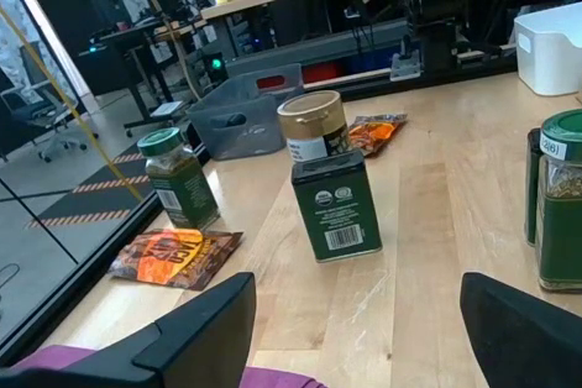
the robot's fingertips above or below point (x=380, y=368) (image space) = Above.
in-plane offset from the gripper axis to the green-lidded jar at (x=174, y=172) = Left 15.9 centimetres; down 3.2 centimetres.
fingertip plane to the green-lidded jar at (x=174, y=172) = 30.4 centimetres.
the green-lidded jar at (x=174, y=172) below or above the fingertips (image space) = Above.
